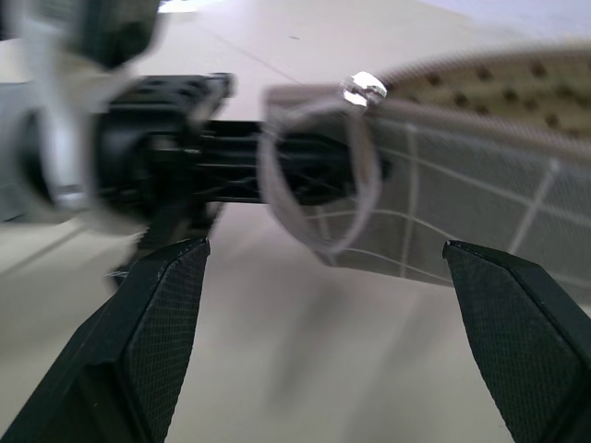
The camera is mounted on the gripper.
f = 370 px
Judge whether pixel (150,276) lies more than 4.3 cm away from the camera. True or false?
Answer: true
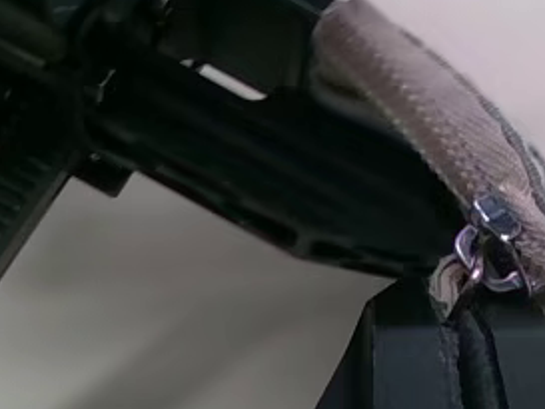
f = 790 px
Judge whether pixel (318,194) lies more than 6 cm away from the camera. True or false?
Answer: true
